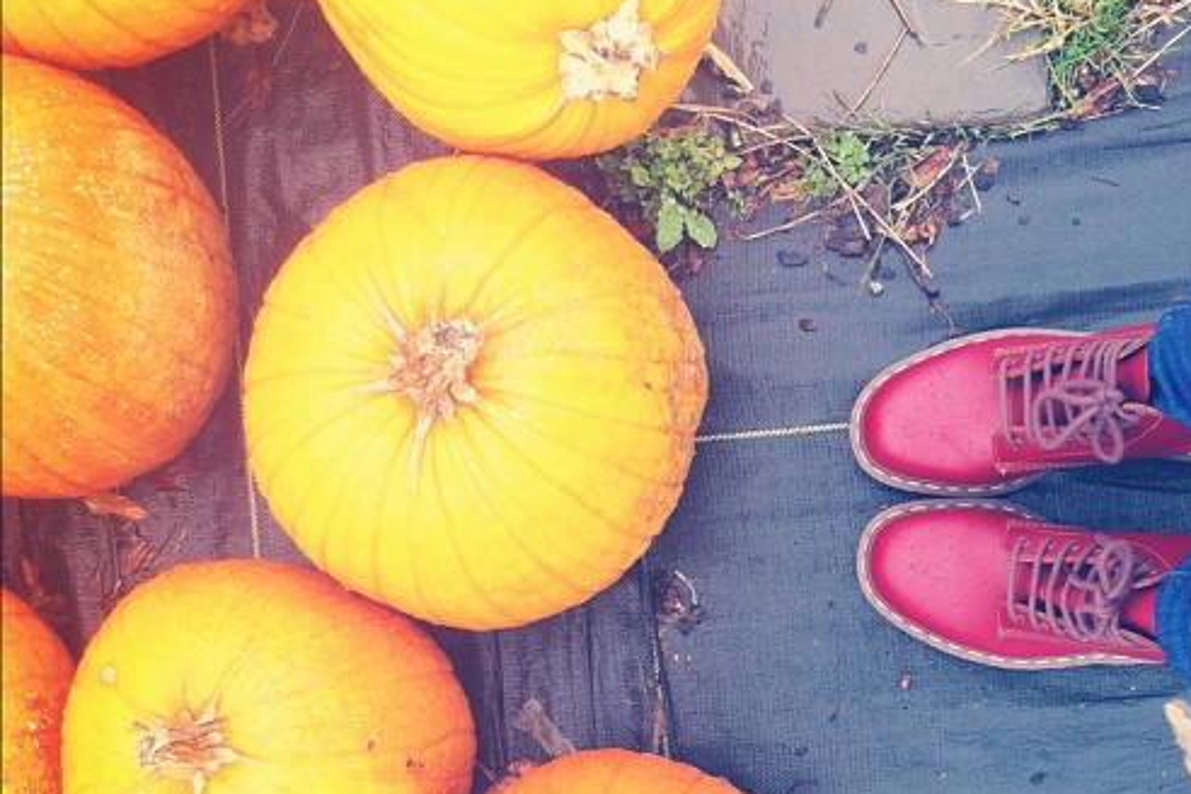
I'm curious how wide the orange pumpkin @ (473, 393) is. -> Somewhere near 27.7 centimeters.
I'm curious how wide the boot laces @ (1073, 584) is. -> Somewhere near 6.9 centimeters.
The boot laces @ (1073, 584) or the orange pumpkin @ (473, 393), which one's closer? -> That would be the orange pumpkin.
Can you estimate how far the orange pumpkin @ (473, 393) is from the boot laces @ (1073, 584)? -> I'd say 44.1 centimeters.
